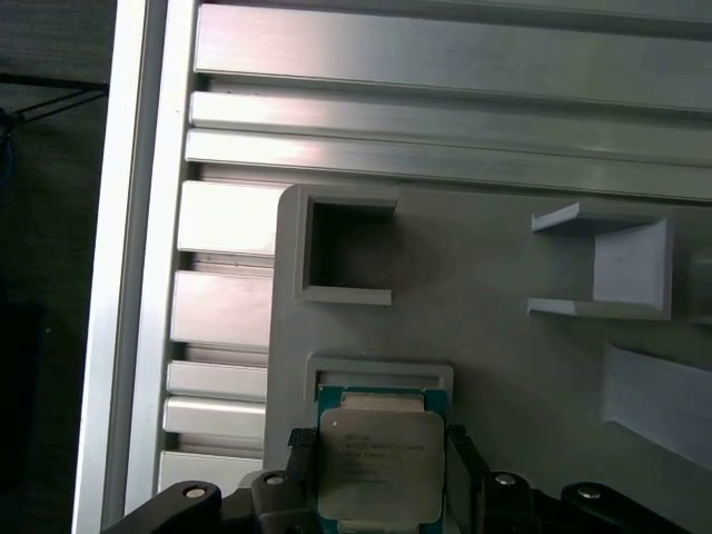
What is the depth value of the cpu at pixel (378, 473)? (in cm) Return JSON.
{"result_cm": 14.8}
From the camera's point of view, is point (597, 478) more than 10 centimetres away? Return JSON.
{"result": true}
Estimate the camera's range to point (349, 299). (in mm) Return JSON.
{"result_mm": 148}
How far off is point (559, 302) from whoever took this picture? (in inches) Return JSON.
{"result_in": 6.1}
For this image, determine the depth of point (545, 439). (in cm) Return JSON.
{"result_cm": 18.4}
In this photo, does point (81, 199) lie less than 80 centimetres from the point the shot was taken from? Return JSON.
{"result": false}
